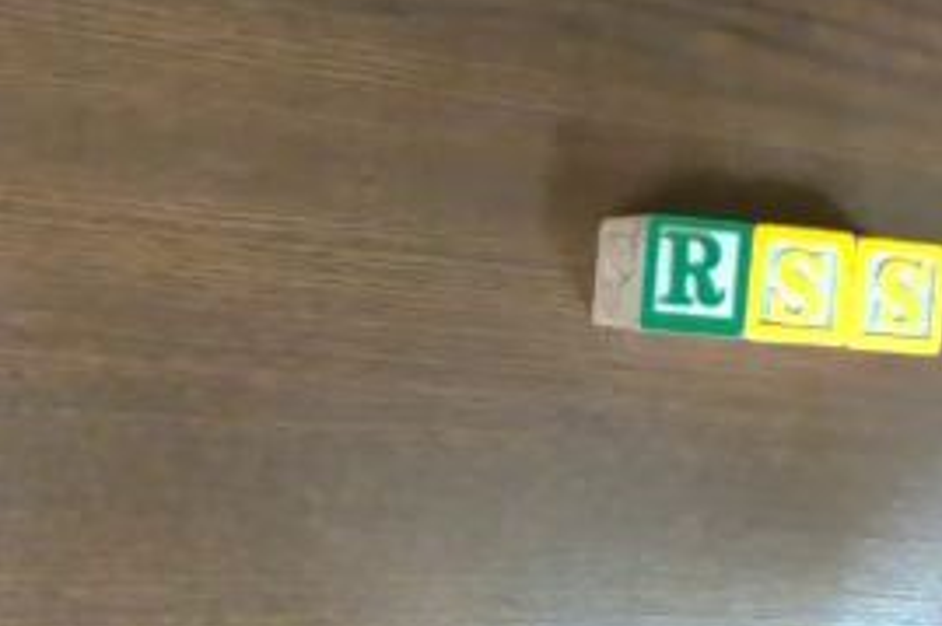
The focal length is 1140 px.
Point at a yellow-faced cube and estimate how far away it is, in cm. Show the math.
Location: (807, 257)
Endpoints: (799, 345), (808, 230)
Size in the image = sqrt((808 - 799)**2 + (345 - 230)**2) = 115 px
True size ~ 3.0 cm
Depth = focal length * true size / size in the image = 1140 * 3.0 / 115 = 29.7 cm
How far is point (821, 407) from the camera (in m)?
0.338
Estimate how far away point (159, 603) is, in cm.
29.0
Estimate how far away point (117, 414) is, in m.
0.286
